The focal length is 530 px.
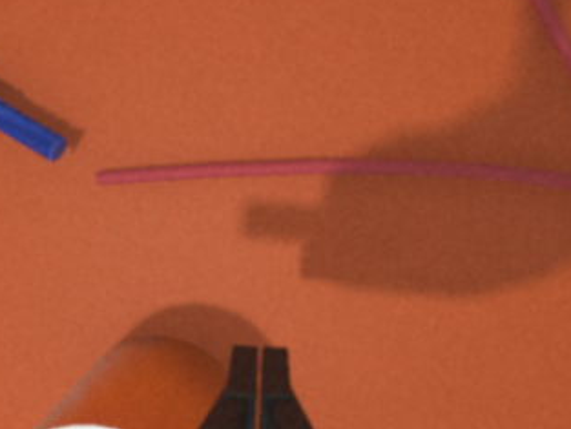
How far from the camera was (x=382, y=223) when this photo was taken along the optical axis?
232 millimetres

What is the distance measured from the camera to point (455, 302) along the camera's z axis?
23.6 centimetres

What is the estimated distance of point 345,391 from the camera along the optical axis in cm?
24.4

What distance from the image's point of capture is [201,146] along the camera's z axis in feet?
0.760

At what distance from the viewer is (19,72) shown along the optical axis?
9.10 inches

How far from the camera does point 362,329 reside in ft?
0.786

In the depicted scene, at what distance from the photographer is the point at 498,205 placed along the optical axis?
22.9 centimetres
